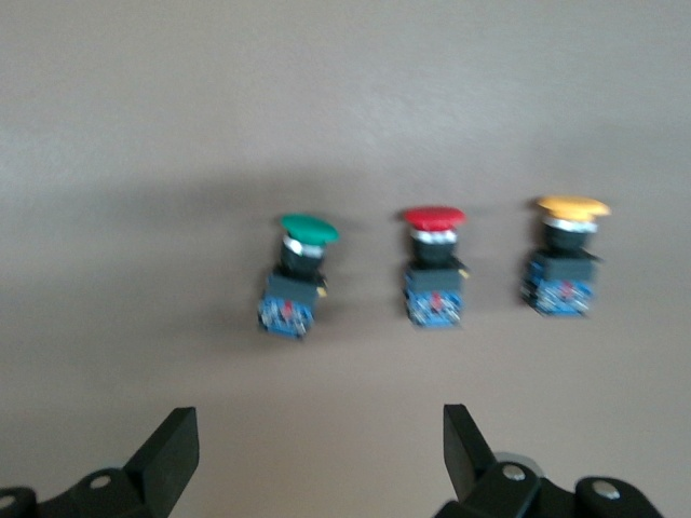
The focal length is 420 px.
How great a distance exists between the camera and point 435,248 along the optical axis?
10.47 inches

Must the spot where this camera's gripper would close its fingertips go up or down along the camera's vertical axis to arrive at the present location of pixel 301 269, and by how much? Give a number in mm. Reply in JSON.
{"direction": "up", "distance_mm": 54}

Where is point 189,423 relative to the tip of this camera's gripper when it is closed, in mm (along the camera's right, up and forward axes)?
(-43, 4, -22)

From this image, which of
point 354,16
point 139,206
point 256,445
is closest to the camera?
point 354,16

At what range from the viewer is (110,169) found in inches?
10.71

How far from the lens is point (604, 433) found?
1.089ft

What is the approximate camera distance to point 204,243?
28.6cm

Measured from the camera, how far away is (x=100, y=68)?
25.7cm

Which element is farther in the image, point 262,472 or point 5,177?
point 262,472

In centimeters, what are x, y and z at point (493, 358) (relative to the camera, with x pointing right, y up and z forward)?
(11.0, -7.4, 31.3)

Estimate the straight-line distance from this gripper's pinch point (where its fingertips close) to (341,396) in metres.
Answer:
0.16

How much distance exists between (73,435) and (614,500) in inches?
14.30

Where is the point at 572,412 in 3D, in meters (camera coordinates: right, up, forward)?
(0.177, -0.120, 0.327)

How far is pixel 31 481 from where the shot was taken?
328mm

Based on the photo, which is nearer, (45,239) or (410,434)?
(45,239)

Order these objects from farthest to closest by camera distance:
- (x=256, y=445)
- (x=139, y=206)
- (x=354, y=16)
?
(x=256, y=445) → (x=139, y=206) → (x=354, y=16)

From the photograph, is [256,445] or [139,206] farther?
[256,445]

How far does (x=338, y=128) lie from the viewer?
270 millimetres

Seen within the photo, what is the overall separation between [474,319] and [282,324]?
13.9cm

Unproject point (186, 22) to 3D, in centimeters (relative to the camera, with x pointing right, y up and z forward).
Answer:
(-9.8, 14.5, 25.1)

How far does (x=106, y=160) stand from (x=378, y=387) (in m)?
0.25

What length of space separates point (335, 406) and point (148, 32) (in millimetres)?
283

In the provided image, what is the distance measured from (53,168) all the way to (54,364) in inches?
5.61

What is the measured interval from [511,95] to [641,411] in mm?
267

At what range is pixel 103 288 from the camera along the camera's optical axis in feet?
0.96

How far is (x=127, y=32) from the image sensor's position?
0.25 metres

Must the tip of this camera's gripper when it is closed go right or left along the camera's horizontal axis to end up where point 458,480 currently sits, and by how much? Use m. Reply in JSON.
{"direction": "right", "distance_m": 0.045}
